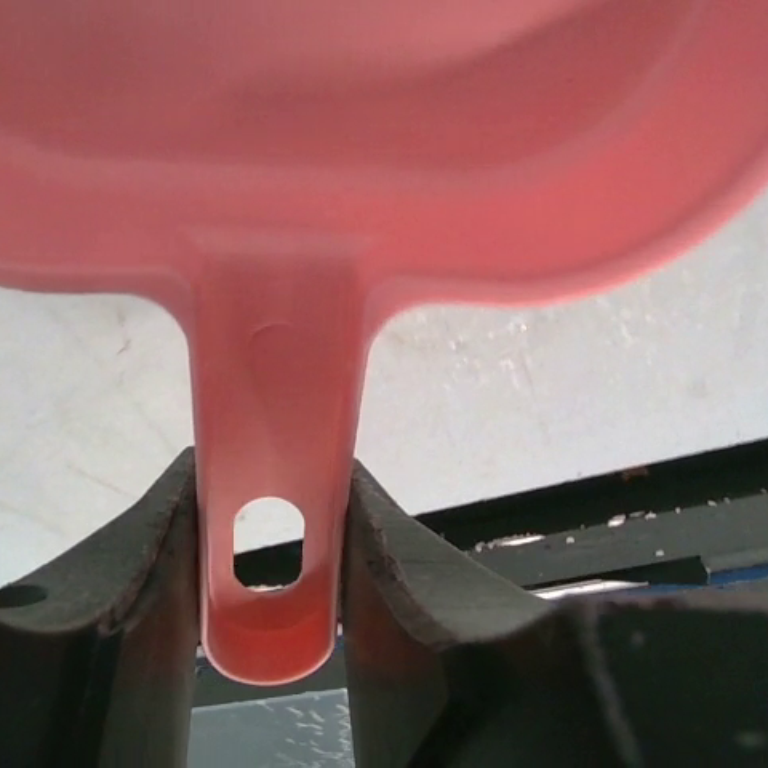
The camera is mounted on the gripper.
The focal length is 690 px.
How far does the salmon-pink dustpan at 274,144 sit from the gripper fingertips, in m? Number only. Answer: 0.067
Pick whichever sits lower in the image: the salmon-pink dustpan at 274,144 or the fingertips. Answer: the fingertips
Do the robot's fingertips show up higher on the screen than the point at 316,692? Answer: yes
